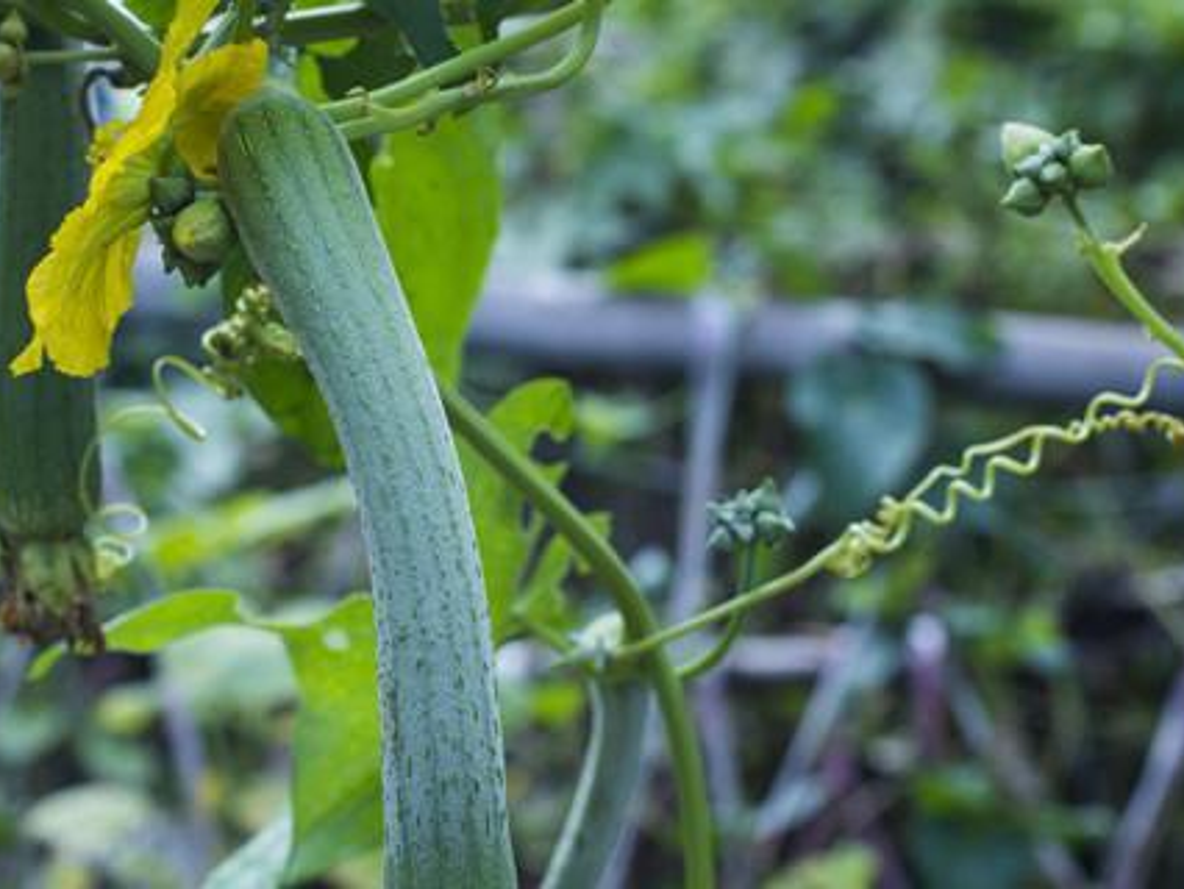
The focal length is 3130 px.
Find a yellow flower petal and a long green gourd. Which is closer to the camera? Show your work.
Yellow flower petal: pixel (87, 276), depth ~ 101.3 cm
Long green gourd: pixel (37, 404), depth ~ 121.3 cm
Compare the depths: 101.3 < 121.3
Closer to the camera: yellow flower petal
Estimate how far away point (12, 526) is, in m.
1.264
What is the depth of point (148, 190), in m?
1.013
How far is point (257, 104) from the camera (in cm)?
99.9
